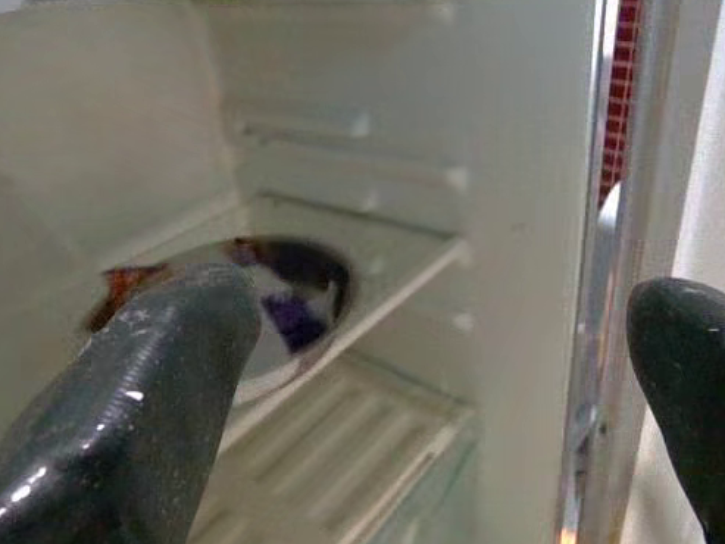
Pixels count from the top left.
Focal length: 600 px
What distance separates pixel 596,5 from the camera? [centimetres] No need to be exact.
32 centimetres
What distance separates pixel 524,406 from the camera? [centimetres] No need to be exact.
51 centimetres
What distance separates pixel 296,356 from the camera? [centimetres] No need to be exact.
32 centimetres
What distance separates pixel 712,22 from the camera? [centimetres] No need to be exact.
28 centimetres
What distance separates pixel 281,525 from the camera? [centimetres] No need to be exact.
45 centimetres
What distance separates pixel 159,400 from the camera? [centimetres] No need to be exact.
7 centimetres
